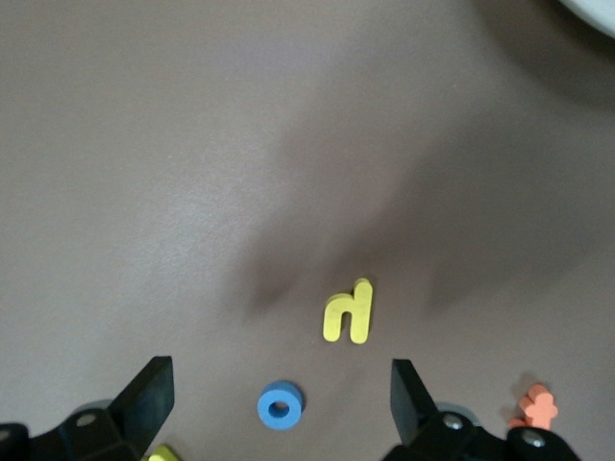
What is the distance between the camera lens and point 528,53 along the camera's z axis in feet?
0.56

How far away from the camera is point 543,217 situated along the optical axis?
18.6 centimetres

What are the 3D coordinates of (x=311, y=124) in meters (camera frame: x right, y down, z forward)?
(0.001, -0.053, 0.184)

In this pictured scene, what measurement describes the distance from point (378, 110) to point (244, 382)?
6.46 inches

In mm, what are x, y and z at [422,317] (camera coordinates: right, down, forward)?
(60, 46, 199)

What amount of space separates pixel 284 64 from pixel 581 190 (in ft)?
0.52

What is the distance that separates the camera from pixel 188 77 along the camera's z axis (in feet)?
0.60

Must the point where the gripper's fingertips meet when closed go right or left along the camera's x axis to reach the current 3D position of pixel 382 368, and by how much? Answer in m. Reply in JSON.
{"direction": "right", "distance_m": 0.051}

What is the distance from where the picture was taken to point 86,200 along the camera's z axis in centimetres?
19.7

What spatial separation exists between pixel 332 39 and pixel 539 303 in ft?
0.56

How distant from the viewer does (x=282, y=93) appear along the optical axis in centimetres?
18.2

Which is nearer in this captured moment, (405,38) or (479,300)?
(405,38)

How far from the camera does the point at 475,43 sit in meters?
0.17

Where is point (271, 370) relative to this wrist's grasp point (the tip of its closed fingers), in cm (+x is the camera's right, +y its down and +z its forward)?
(-1.1, 1.8, 4.5)

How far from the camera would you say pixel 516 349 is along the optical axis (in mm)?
200

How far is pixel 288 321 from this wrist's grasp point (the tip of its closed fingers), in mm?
41

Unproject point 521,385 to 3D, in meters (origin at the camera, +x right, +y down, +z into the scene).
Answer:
(0.117, 0.085, 0.203)

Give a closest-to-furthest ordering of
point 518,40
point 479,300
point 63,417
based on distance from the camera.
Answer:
point 518,40, point 479,300, point 63,417

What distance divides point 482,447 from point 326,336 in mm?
105

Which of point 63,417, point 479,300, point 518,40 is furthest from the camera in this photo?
point 63,417

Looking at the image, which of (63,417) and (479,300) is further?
(63,417)

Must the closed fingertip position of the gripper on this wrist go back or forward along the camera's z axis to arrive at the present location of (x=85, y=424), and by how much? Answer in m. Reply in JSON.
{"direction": "back", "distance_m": 0.061}

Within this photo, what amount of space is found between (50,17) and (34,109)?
4.6cm

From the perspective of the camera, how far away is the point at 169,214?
0.642 ft

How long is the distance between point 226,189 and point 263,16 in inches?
3.35

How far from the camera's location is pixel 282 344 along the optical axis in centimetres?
20.6
